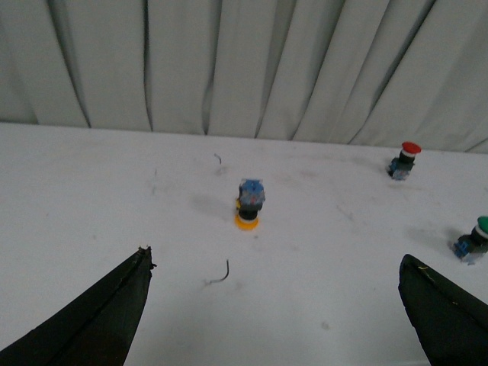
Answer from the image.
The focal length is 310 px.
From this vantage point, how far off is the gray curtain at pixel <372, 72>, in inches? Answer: 23.2
